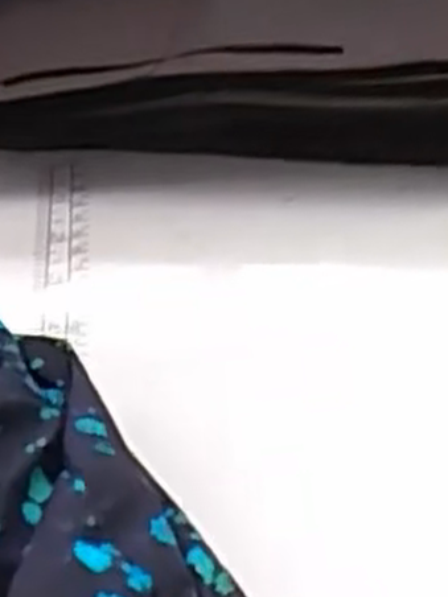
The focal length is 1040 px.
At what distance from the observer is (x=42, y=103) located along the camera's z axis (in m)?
0.43

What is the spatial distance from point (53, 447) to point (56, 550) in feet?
0.15

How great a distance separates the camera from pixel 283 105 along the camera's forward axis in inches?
16.34

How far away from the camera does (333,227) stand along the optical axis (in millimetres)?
433

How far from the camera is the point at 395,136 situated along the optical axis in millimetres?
419

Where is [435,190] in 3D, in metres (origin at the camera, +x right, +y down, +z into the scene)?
(0.089, -0.046, 0.435)

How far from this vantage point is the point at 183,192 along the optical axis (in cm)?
45.3

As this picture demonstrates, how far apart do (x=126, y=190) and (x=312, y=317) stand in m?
0.10

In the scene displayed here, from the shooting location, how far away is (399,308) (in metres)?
0.42

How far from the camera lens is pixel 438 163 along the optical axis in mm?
434

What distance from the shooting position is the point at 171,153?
1.521ft

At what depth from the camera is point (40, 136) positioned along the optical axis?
450 millimetres

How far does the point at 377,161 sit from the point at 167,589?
0.24m

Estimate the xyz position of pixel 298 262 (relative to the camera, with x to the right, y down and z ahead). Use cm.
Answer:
(3.1, -1.5, 43.0)

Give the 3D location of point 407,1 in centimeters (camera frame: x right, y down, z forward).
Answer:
(8.9, -14.4, 49.3)
